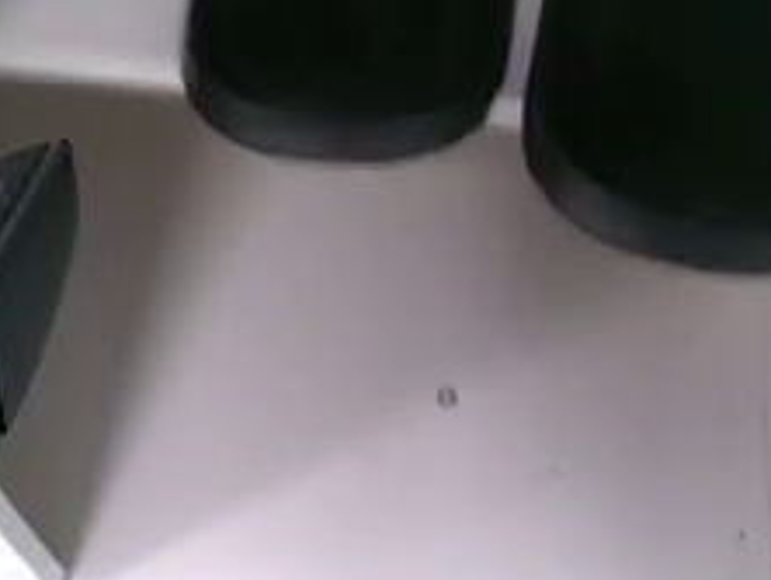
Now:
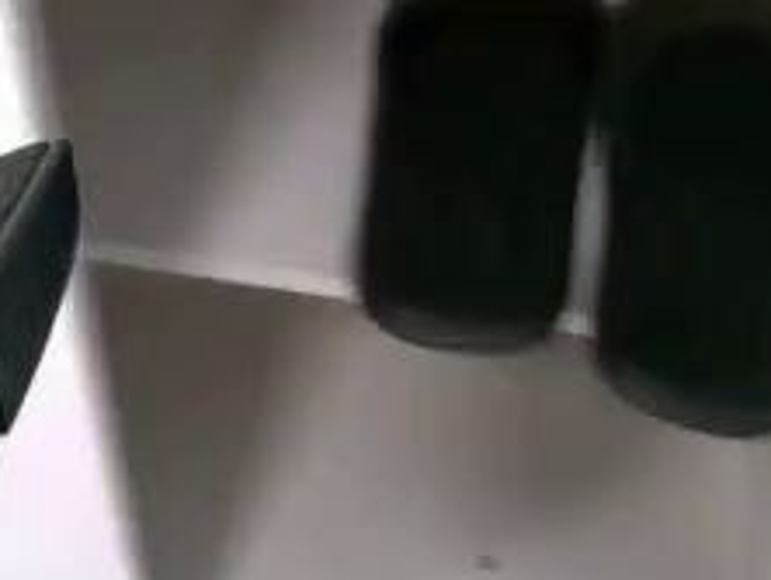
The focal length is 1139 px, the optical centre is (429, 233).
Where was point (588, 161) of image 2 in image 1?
out of view
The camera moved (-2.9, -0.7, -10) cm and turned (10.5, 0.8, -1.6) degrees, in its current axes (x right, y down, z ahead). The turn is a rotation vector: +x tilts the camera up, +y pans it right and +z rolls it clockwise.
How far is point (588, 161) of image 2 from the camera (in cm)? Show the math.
Same point in image 1: out of view, so can't triangulate
Depth ≈ 35.7 cm
